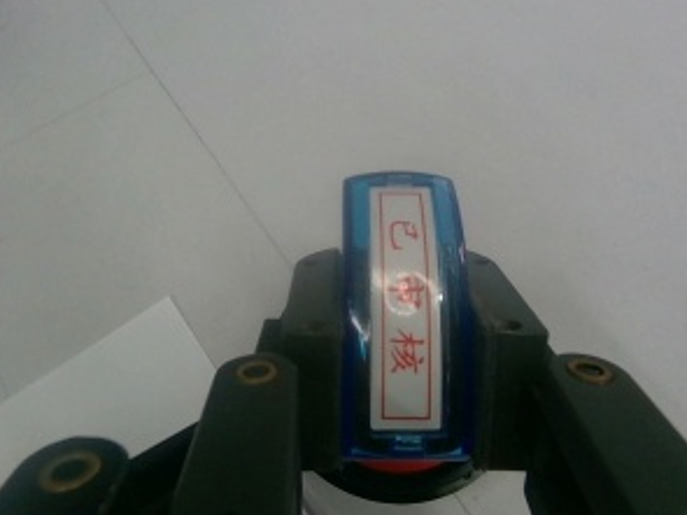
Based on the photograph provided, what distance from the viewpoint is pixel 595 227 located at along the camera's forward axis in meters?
0.16

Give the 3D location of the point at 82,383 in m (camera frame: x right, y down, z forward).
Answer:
(-0.078, 0.038, 0.150)

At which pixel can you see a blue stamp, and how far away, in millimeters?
(404, 334), 85 millimeters

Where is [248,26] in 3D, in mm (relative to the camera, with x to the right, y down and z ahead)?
(-39, -95, 208)

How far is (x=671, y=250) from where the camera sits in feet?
0.52

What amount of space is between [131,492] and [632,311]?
0.15 meters

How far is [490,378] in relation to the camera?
75mm

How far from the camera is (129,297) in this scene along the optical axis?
16.2cm

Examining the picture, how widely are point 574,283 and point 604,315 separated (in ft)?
0.04

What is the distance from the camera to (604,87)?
7.41 inches

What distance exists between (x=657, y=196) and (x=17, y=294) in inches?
8.41

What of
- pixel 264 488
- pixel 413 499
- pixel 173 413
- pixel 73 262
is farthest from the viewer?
pixel 73 262

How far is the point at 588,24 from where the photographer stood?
201 mm

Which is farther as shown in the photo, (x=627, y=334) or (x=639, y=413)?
(x=627, y=334)

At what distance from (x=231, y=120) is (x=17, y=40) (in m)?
0.10

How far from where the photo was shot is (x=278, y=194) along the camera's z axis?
0.574 feet

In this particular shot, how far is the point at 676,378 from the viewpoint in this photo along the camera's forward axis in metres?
0.14

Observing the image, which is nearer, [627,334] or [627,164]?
[627,334]
